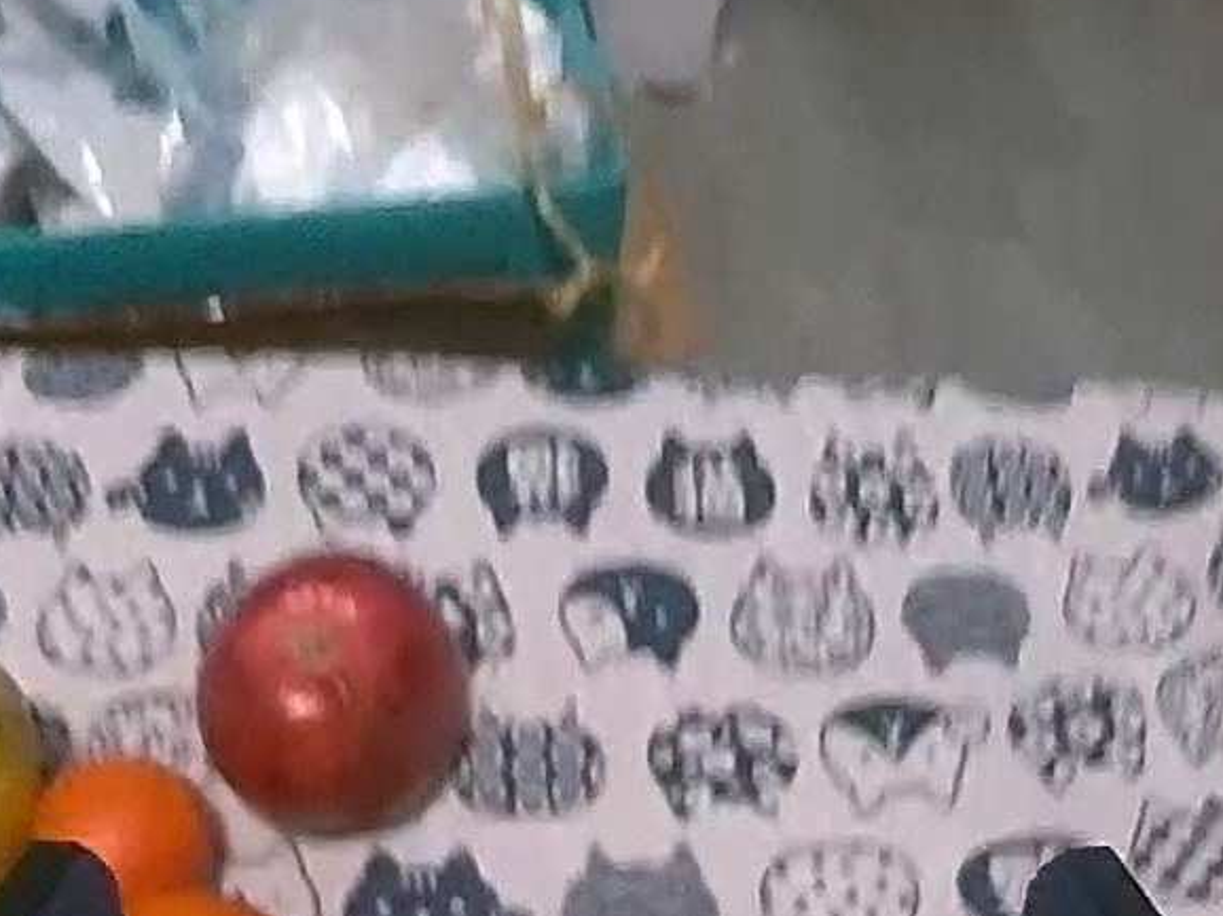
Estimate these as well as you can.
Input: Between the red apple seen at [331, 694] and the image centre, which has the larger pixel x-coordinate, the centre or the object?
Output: The centre
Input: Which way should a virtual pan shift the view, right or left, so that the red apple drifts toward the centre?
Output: Left
